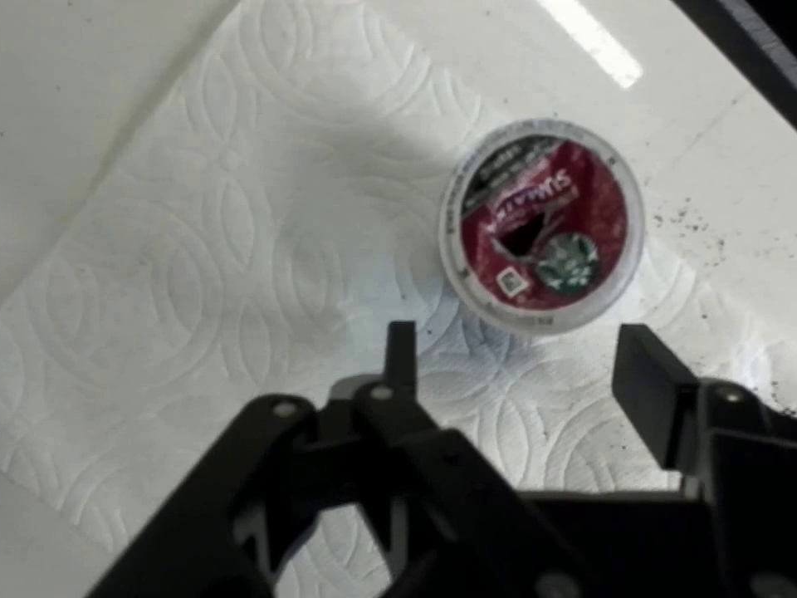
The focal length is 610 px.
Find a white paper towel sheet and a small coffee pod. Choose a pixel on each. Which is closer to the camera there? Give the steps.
White paper towel sheet: pixel (201, 274), depth ≈ 18.7 cm
Small coffee pod: pixel (574, 187), depth ≈ 14.7 cm
Compare the depths: 14.7 < 18.7
Closer: small coffee pod
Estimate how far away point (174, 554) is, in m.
0.08
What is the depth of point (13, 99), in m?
0.19
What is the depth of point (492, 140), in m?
0.14
